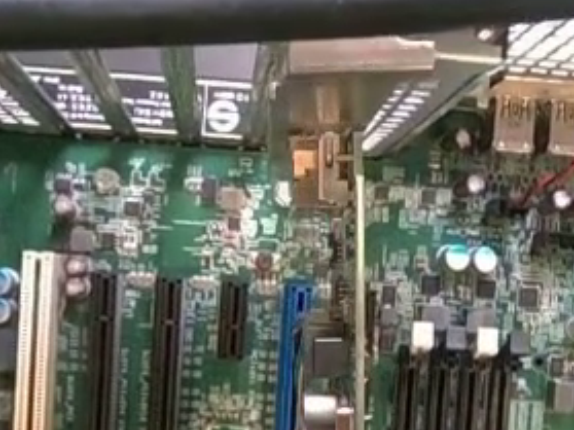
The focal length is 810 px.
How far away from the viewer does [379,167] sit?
0.273m

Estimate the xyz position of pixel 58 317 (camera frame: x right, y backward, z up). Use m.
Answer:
(-0.073, -0.255, -0.033)

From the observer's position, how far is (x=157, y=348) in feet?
0.833

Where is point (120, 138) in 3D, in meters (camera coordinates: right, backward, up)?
(-0.054, -0.266, 0.024)

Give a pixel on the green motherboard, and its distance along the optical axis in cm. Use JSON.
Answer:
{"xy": [198, 381], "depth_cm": 26.0}

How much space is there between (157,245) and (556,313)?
0.135m

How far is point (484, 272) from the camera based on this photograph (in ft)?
0.860

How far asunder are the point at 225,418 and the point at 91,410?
0.043 metres

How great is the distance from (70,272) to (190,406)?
5.8cm

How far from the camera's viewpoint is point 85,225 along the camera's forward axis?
0.861ft

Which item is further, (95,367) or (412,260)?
(412,260)

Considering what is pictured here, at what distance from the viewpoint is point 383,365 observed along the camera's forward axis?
26.5cm

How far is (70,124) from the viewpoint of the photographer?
25.0 centimetres

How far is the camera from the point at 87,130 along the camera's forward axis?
26.1cm

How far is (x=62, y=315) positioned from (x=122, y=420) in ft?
0.128

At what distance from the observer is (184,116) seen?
236 millimetres

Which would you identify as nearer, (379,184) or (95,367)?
(95,367)
